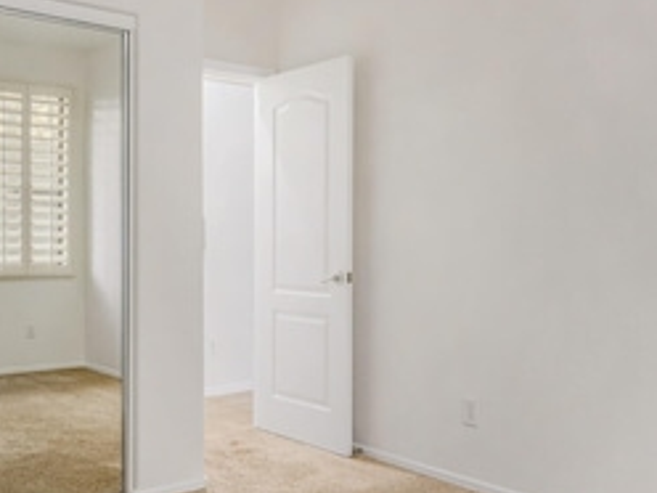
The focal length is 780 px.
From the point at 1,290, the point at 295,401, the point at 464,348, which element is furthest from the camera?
the point at 295,401

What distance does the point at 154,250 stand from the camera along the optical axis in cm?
351

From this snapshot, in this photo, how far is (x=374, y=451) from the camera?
14.1 ft

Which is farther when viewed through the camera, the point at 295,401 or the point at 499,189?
the point at 295,401

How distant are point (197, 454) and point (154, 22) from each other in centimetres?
202

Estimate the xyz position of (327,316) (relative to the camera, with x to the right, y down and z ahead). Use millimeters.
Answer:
(-17, 392, 4371)

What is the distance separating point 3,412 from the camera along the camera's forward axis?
10.4 ft

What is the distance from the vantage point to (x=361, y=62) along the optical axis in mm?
4362

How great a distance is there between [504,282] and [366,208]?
988mm

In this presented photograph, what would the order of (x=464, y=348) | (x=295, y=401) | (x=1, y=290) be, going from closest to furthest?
(x=1, y=290), (x=464, y=348), (x=295, y=401)

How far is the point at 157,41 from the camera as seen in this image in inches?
139

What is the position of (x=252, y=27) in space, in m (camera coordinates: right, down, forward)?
(-0.47, -1.34, 4.76)

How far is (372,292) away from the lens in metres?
4.30

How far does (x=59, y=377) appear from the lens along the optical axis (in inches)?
131

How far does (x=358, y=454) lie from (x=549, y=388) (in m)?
1.29

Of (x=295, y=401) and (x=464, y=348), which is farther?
(x=295, y=401)

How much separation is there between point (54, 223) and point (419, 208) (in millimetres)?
1816

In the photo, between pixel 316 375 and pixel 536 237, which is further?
pixel 316 375

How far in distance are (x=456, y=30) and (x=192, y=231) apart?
1625mm

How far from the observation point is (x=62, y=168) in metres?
3.30

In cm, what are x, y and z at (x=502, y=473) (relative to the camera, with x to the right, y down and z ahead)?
(79, 105, 366)

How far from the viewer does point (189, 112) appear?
3635mm

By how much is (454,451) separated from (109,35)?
2554 mm
